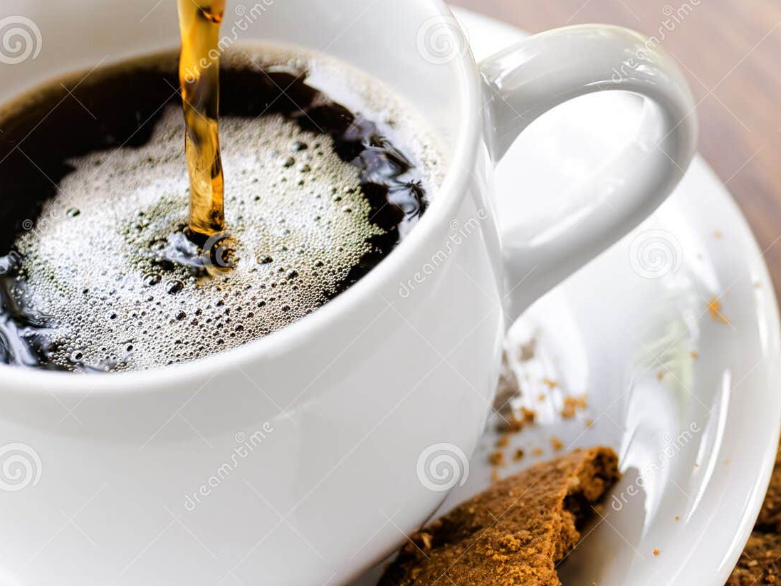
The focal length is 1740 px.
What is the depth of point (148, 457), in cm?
22.5
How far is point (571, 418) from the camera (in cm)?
29.1
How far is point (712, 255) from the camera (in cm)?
29.3
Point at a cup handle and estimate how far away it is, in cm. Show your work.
Position in the image: (623, 173)
Edge pixels: (515, 316), (614, 27)
Apparent size = √((614 − 515)² + (316 − 27)²) = 305 px
Physical size ≈ 4.6 cm
Distance from the camera = focal length × physical size ÷ apparent size = 1740 × 4.6 ÷ 305 = 26.2 cm
